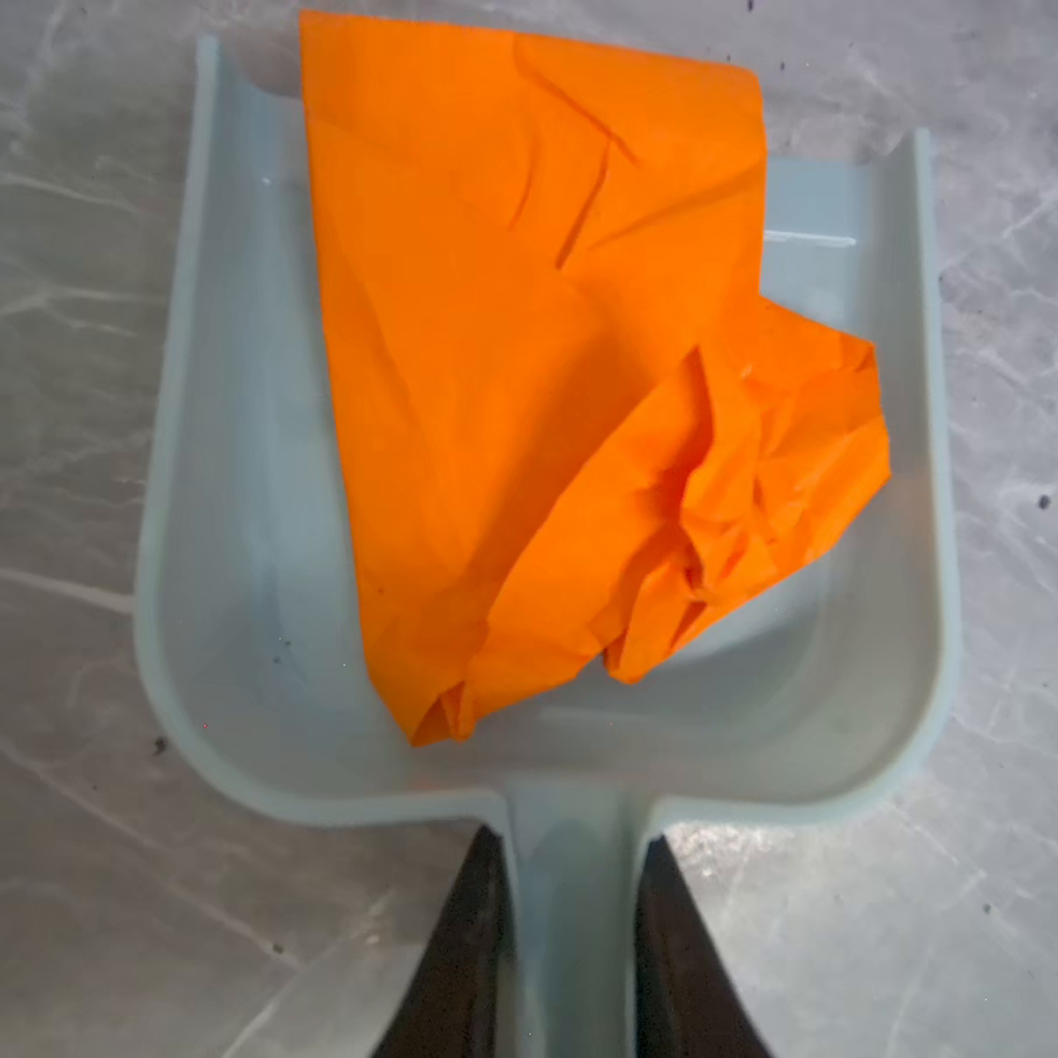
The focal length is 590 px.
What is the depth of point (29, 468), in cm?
10.6
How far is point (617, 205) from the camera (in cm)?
10.0
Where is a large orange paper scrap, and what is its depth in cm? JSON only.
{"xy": [616, 443], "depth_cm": 8.9}
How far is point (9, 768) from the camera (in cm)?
10.6
